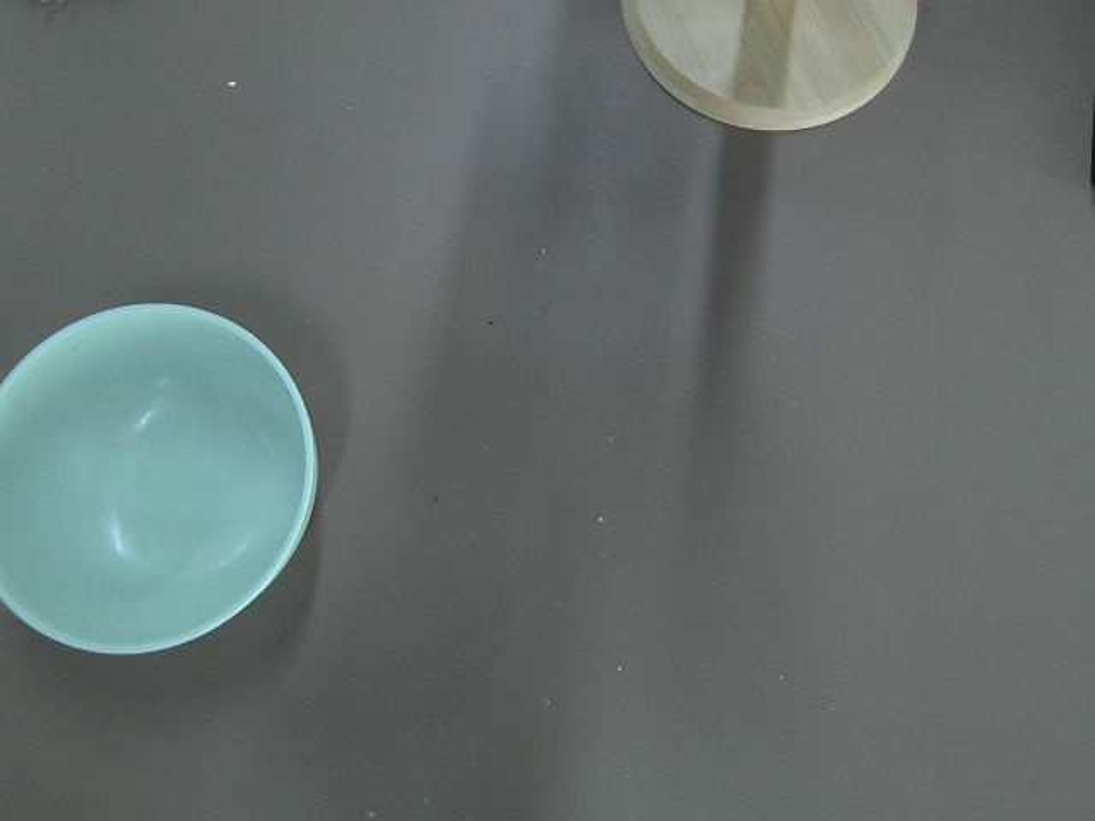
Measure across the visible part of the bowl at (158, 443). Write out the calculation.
Real size ≈ 13.5 cm
Edge pixels: (159, 305), (159, 649)
Size in pixels = 649 - 305 = 344 px
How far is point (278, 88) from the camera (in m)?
0.403
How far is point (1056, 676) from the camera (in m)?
0.344
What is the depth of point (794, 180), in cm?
39.3
